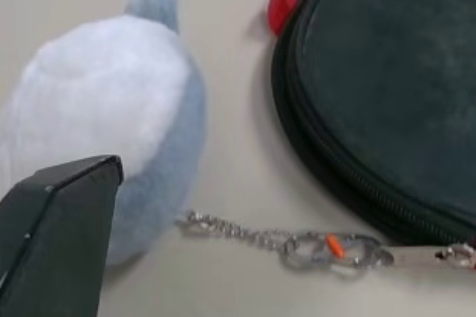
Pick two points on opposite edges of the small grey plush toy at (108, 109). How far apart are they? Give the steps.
Physical span ~ 6.3 cm
Endpoints: (29, 61), (196, 163)
Apparent span = sqrt((196 - 29)**2 + (163 - 61)**2) = 196 px
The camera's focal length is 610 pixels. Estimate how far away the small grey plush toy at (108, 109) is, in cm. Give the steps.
Depth = focal length * physical span / apparent span = 610 * 6.3 / 196 = 19.6 cm
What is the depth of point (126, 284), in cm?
20.4
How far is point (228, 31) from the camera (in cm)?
27.5
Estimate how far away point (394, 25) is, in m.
0.262
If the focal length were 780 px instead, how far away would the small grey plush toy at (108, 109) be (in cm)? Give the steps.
Depth = focal length * physical span / apparent span = 780 * 6.3 / 196 = 25.1 cm
